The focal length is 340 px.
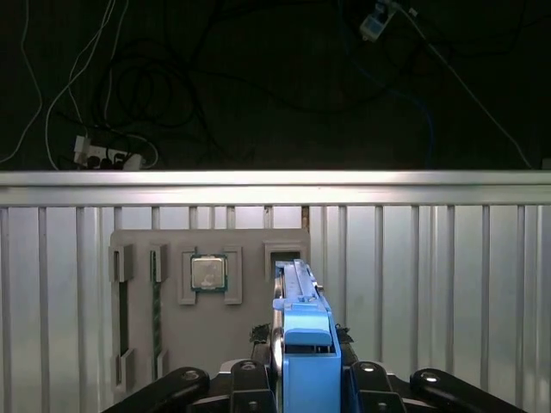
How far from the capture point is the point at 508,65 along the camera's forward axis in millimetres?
1194

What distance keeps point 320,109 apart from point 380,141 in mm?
239

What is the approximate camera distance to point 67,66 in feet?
3.842

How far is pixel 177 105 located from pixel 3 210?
2.930 ft

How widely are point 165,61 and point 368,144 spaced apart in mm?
755

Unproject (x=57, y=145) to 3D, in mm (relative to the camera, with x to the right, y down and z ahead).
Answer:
(-758, -225, 1172)

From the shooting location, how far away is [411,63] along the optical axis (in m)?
1.182

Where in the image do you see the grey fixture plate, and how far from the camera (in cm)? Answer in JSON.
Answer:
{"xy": [145, 250], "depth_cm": 34.3}

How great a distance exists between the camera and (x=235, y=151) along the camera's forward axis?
3.860 ft

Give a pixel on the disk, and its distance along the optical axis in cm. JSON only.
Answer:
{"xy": [303, 317], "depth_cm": 12.8}

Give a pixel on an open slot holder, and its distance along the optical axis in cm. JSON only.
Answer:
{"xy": [284, 254], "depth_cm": 33.9}

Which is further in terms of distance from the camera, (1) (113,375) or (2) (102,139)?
(2) (102,139)

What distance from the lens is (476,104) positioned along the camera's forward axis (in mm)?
1195

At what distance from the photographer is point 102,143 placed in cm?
117.0

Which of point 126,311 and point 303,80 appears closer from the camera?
point 126,311

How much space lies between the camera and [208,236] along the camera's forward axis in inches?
13.81

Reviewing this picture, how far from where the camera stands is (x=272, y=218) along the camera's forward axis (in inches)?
14.27

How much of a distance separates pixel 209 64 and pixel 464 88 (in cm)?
89.7

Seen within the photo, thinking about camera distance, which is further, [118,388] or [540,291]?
[540,291]

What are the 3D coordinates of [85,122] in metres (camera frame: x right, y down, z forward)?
(-0.658, -0.305, 1.170)

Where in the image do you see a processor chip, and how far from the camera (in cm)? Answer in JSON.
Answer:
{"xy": [207, 274], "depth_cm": 34.1}
